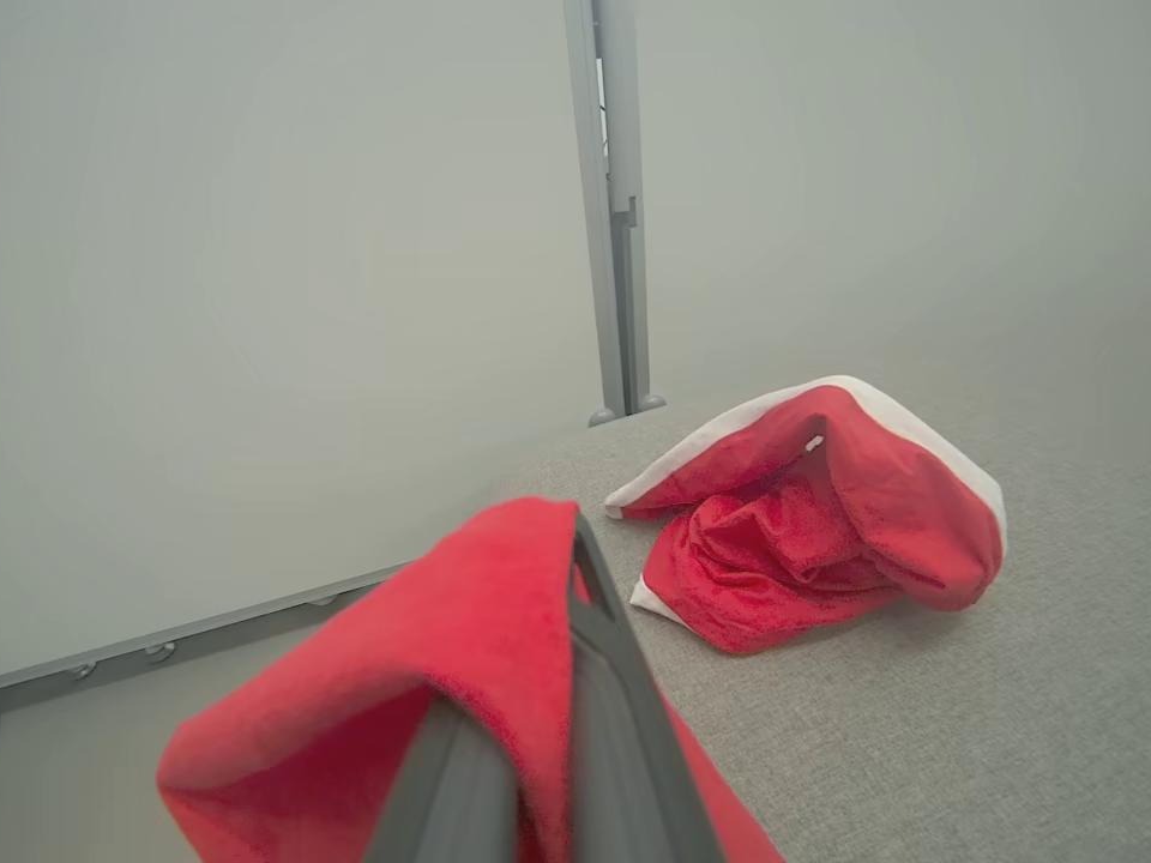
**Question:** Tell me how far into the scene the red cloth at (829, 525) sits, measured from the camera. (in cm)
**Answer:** About 24.9 cm from the camera.

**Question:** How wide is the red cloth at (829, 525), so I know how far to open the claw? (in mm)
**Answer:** About 104 mm across.

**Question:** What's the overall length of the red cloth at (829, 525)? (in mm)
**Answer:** Best guess, 151 mm.

